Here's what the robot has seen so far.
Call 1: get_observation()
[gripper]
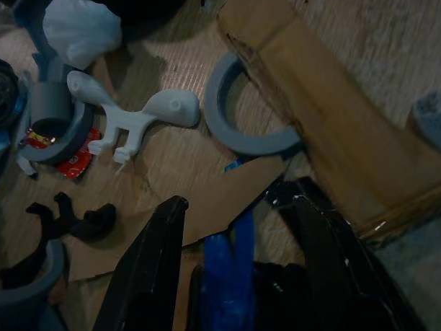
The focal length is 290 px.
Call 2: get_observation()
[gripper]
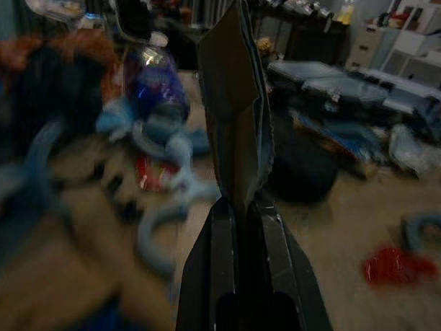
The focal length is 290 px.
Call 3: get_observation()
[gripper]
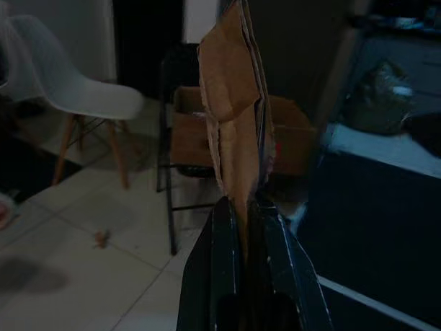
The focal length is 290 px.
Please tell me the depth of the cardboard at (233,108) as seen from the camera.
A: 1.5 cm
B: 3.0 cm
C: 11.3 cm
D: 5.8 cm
C
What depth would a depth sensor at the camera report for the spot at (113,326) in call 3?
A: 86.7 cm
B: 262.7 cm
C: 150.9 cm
A
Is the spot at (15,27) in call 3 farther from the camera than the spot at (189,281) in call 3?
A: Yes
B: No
A
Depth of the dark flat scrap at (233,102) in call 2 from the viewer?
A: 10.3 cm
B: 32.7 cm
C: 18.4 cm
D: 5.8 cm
A
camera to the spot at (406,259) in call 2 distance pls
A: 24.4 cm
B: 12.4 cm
A
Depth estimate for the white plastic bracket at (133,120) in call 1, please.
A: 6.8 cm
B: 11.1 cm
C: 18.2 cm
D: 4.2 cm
C
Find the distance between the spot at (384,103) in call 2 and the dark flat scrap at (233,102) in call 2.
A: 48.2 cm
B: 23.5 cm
A
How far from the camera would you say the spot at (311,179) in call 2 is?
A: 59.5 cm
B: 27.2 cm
B
